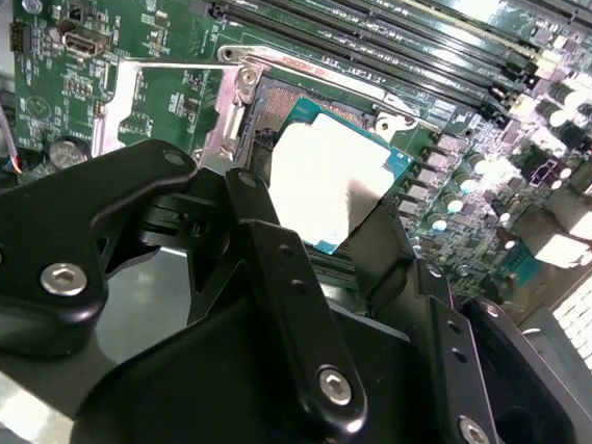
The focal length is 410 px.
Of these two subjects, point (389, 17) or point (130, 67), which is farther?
point (389, 17)

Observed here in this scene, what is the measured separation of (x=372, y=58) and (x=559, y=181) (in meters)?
0.12

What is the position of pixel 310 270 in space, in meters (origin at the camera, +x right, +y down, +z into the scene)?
(0.003, 0.010, 0.086)

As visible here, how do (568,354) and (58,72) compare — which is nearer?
(58,72)

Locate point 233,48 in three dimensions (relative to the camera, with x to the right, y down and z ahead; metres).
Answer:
(-0.028, -0.079, 0.184)

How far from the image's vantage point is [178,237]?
0.10 metres

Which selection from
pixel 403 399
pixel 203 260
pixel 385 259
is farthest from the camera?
pixel 385 259

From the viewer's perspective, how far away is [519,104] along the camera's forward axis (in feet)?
0.60

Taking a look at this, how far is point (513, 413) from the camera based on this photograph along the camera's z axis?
0.309ft

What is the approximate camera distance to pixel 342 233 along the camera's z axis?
0.526 feet

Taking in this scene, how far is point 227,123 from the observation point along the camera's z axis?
0.20 meters

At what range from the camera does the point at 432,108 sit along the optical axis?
0.662 ft

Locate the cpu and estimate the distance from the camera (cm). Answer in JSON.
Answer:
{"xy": [325, 187], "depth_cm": 14.7}

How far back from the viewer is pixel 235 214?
97mm

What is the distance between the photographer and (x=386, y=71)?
190mm

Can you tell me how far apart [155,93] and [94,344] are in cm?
16.0

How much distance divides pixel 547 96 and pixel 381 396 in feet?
0.62

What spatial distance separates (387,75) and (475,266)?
0.463 ft
